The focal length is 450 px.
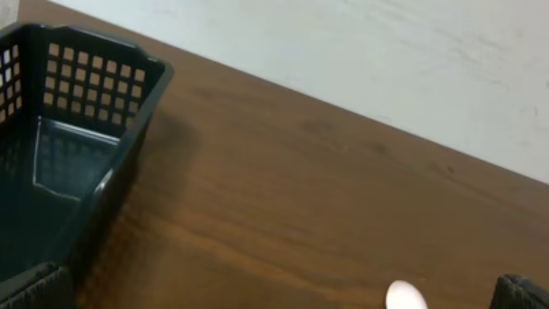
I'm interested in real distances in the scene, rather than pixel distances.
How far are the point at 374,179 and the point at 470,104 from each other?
0.725 feet

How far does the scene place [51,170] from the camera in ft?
1.12

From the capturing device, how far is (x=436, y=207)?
0.48 m

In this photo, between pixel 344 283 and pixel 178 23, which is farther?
pixel 178 23

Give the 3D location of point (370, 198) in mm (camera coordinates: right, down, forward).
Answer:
(98, 45, 456)

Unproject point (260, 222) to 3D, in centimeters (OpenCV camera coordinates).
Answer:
(-1.1, 5.7, 37.5)

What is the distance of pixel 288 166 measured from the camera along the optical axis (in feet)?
1.51

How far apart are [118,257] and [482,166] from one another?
50.7cm

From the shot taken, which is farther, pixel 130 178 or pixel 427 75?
pixel 427 75

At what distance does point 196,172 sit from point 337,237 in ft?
0.45

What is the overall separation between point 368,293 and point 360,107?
0.34 meters

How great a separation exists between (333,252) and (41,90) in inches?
10.96

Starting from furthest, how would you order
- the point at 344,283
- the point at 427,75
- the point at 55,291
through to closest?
the point at 427,75, the point at 344,283, the point at 55,291

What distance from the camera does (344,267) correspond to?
1.183ft

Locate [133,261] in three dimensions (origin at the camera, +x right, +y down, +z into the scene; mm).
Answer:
(-95, 72, 302)

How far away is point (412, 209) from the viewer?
1.519 ft

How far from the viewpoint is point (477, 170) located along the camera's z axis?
59.5 cm

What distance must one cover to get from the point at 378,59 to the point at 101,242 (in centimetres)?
43.0

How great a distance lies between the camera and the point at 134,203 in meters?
0.35

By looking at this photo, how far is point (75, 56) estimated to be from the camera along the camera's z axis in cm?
35.3

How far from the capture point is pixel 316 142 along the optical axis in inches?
20.49

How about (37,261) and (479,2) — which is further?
(479,2)

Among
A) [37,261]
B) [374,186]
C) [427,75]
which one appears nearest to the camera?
[37,261]
